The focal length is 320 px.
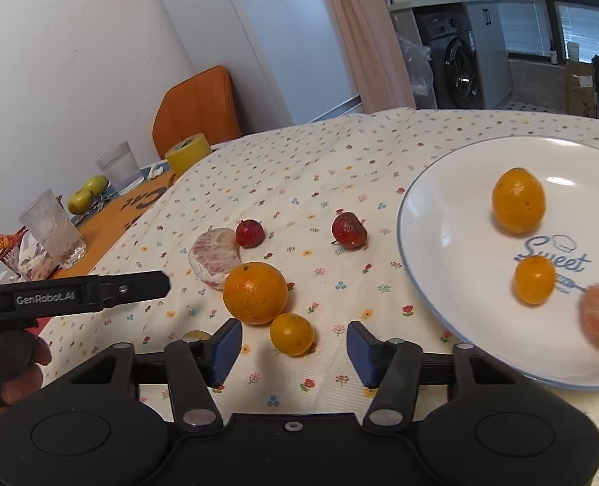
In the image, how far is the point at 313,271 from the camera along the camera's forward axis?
230 mm

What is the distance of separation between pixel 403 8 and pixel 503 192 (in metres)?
1.458

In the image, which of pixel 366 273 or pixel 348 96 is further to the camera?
pixel 348 96

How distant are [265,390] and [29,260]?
0.550 metres

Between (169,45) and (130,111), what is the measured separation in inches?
13.34

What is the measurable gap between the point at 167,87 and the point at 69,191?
0.608 meters

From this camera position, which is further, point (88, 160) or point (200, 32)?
point (88, 160)

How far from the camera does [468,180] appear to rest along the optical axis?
8.18 inches

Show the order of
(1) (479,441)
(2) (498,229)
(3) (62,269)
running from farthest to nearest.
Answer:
(3) (62,269) → (2) (498,229) → (1) (479,441)

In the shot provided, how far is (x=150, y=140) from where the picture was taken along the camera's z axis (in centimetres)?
121.6

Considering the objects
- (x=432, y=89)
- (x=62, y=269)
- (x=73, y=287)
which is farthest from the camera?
(x=432, y=89)

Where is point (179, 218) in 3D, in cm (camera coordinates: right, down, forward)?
(-15.2, -3.2, 38.5)

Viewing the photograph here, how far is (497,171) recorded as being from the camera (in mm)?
205

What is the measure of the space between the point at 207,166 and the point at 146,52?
102.5 cm

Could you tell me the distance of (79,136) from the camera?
39.43 inches

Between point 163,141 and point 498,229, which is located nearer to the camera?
point 498,229

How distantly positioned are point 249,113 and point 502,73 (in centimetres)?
200.4

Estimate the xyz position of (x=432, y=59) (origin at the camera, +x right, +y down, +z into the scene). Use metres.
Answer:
(0.652, -0.900, 1.265)

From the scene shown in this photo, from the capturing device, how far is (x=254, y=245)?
0.282 m

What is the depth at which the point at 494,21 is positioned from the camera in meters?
1.550

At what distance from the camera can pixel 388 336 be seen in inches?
6.50

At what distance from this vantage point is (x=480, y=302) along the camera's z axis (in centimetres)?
15.4

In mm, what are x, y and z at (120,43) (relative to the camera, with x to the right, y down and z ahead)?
(-739, -840, 970)
